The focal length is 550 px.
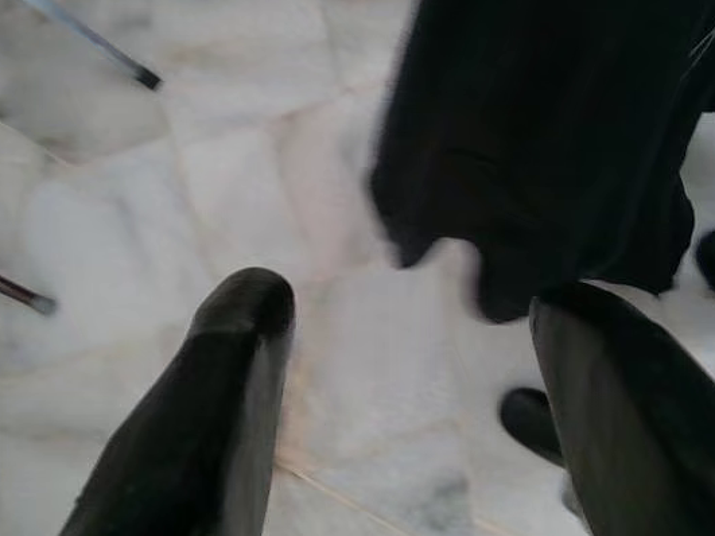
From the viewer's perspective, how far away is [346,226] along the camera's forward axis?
75.3cm

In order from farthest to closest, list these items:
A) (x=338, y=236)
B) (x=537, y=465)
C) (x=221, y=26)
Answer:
(x=221, y=26)
(x=338, y=236)
(x=537, y=465)

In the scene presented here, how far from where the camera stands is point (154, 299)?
2.653 feet

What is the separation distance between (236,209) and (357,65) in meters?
0.28

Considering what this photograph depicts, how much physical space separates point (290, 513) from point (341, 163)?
1.555 ft

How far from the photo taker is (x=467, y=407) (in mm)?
671

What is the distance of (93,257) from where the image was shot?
0.84 meters

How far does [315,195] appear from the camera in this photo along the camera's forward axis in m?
0.78

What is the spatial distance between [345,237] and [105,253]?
37.7cm

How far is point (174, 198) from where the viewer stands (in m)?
0.83

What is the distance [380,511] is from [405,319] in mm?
240

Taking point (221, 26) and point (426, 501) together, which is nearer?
point (426, 501)

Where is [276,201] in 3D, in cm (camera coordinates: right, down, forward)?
(-11.5, -9.5, 78.8)

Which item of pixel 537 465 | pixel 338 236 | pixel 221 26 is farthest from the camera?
pixel 221 26

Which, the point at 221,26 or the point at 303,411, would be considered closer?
the point at 303,411

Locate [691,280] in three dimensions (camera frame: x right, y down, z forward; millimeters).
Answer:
(403, 16, 645)

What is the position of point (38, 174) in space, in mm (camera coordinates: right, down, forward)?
(-509, -149, 883)

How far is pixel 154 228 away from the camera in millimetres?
826

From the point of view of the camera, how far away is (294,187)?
0.79 metres

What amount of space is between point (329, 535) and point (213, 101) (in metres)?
0.64

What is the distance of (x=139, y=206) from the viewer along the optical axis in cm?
83.7

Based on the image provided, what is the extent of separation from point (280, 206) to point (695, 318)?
0.55 metres

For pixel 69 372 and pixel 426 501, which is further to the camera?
pixel 69 372
